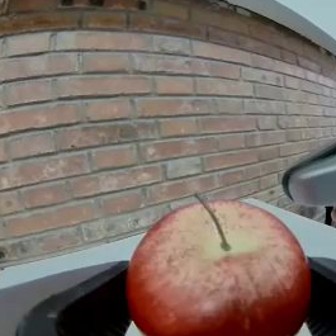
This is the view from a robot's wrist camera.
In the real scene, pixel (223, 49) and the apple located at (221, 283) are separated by 26.2 inches, point to point.
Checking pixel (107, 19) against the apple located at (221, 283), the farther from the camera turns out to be pixel (107, 19).
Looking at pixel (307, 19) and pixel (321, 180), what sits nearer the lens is pixel (321, 180).
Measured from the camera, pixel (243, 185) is 25.1 inches away.
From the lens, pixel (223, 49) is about 21.5 inches away.
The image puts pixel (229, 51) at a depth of 21.8 inches.
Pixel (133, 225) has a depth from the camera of 20.5 inches.
